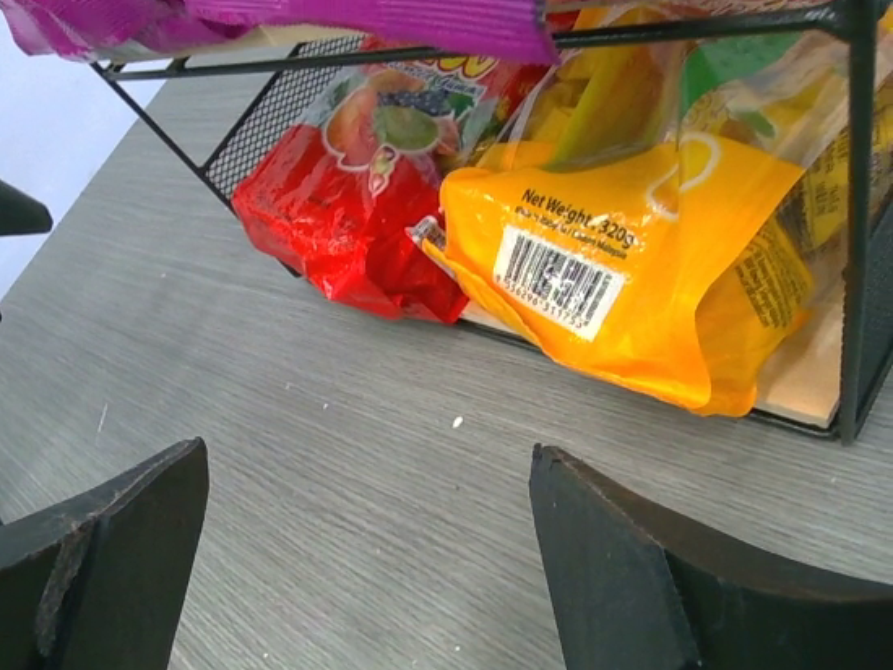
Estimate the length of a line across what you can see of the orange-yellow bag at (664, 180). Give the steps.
Real span: about 12.3 cm
Endpoints: (531, 98), (824, 280)
Apparent span = sqrt((824 - 531)^2 + (280 - 98)^2) = 345 px
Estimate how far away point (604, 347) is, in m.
0.197
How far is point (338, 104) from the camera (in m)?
0.328
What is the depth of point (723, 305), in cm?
18.1
